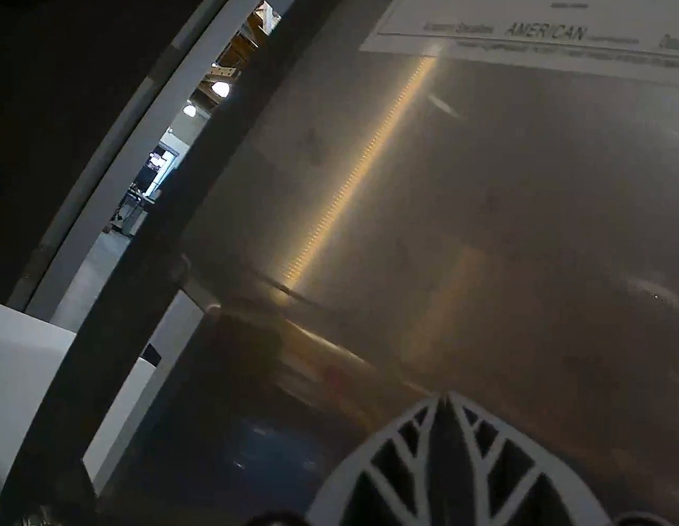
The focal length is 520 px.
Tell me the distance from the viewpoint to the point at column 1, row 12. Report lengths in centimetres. roughly 122.0 centimetres
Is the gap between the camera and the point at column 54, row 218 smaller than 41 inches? no
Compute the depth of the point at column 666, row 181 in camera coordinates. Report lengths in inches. roughly 5.2 inches
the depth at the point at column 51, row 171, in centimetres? roughly 141.7 centimetres
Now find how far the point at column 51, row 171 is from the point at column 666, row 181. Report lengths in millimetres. roughly 1557 millimetres
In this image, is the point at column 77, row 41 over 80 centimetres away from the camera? yes
